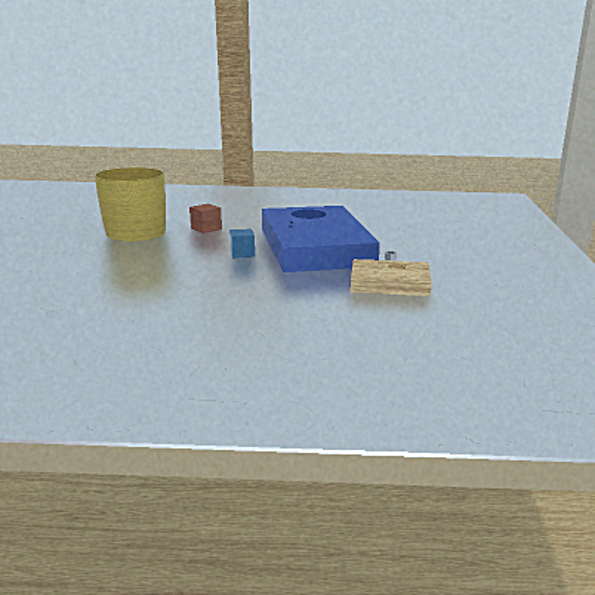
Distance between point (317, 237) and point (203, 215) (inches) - 8.2 in
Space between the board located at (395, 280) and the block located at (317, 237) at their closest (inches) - 0.6 in
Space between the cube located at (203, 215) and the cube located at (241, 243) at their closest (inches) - 3.8 in
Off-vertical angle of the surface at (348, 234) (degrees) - 90°
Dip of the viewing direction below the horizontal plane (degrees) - 22°
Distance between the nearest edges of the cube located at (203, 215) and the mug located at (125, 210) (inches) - 1.4 in
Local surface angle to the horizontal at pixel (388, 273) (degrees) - 3°
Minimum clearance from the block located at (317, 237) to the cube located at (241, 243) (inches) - 1.0 in
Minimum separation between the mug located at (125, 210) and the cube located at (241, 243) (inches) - 4.9 in
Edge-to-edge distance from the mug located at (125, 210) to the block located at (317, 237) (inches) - 5.5 in
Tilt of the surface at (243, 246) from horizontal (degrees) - 90°
